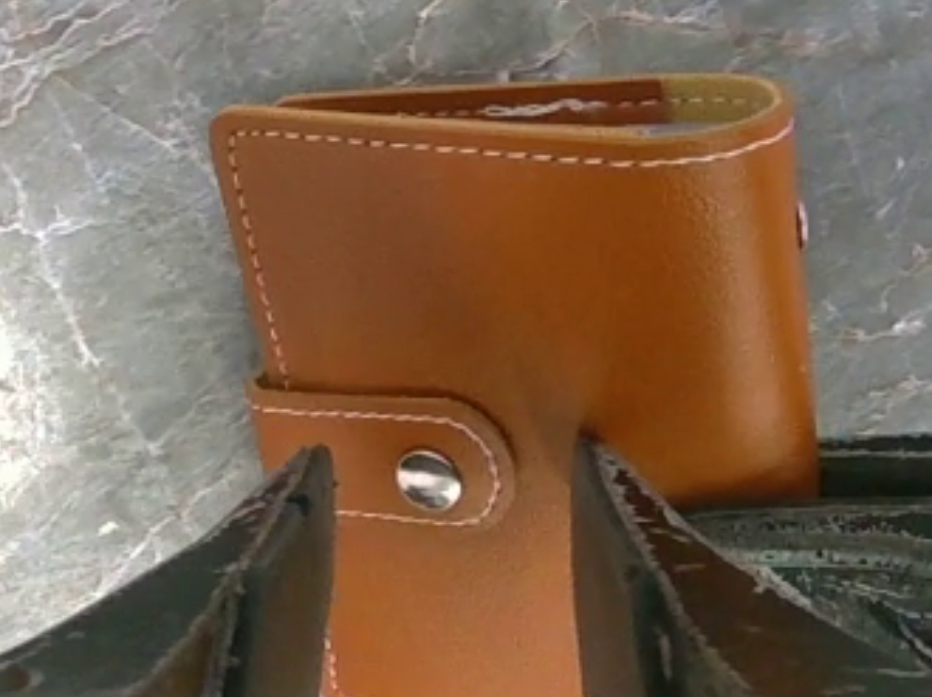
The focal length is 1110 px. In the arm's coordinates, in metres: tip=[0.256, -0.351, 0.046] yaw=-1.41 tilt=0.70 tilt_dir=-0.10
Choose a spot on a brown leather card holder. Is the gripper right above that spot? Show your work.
Brown leather card holder: at (498, 275)
Spot straight below the gripper: (445, 478)
Error right in the picture ≈ 0.005 m
Error up in the picture ≈ 0.030 m
Picture right, in the arm's axes = (cos(yaw), sin(yaw)) = (cos(-1.41), sin(-1.41)) = (0.160, -0.987)
Picture up, in the arm's axes = (-sin(yaw), cos(yaw)) = (0.987, 0.160)
Move = error right · picture right + error up · picture up = 0.005 · (0.160, -0.987) + 0.030 · (0.987, 0.160) = (0.030, 0.000) m
Target = tip + move = (0.256, -0.351) + (0.030, 0.000) = (0.286, -0.351) m
Length of the move = √(0.030² + 0.000²) = 0.030 m
Lined up (within 0.02 m)? 0.030 ≥ 0.02, so no
